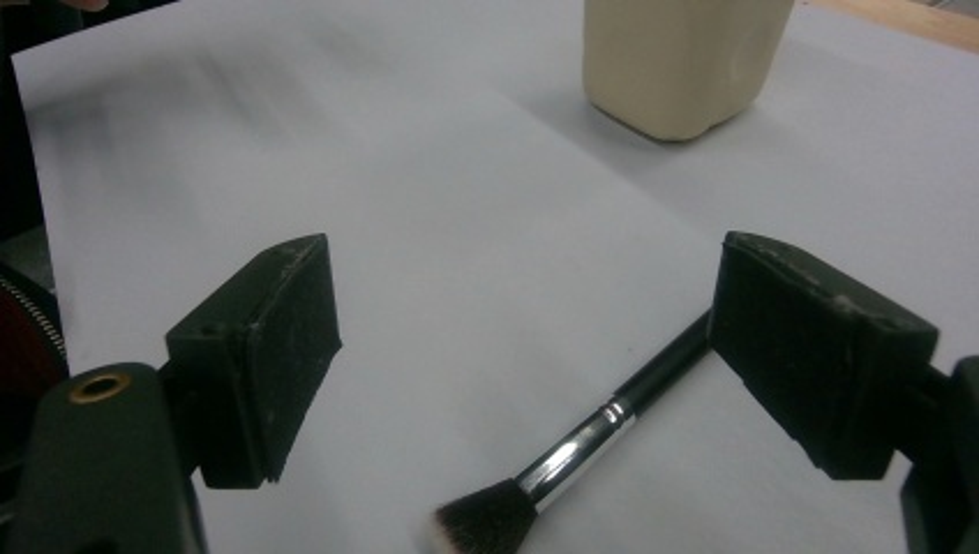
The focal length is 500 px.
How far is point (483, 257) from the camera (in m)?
0.228
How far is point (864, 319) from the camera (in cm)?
7.0
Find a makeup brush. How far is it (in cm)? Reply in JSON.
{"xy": [481, 525], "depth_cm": 14.3}
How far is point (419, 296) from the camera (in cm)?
21.7
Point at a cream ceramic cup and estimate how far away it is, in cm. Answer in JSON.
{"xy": [677, 51], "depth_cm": 22.6}
